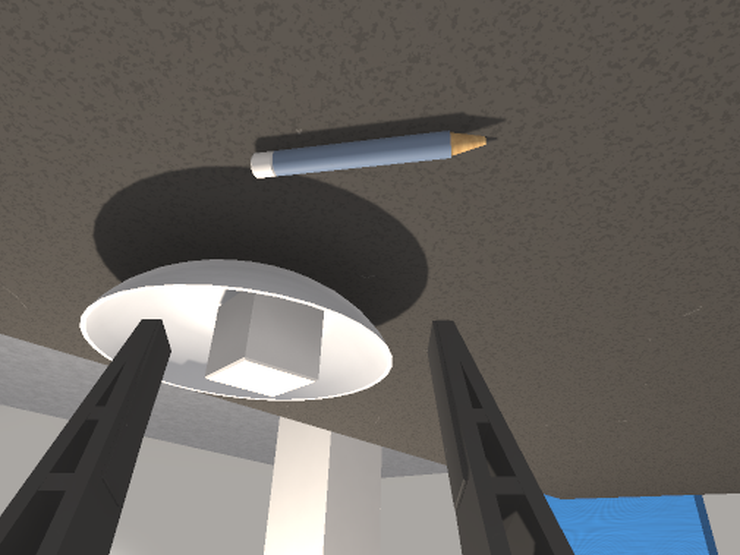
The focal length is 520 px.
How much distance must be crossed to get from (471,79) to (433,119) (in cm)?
2.2

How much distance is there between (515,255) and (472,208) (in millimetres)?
51

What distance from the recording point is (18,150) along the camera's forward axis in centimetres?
22.2

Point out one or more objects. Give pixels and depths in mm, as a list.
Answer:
- pen (365, 153): 208 mm
- bowl (200, 306): 349 mm
- block (265, 344): 298 mm

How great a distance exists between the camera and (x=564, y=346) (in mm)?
396

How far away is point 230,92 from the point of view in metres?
0.193

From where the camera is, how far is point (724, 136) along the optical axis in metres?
0.210

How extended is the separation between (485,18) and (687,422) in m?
0.536

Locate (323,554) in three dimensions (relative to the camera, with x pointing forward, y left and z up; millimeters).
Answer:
(1161, 107, -616)

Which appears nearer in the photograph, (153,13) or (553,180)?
(153,13)

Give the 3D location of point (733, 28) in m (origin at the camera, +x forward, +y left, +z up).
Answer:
(0.169, -0.113, 0.078)

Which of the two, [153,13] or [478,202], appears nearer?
[153,13]

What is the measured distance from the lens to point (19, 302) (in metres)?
0.363

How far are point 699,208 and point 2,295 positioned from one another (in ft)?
1.411

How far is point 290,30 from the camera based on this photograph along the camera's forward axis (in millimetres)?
170

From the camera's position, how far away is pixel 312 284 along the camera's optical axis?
0.892 ft

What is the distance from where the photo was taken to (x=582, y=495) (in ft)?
3.366
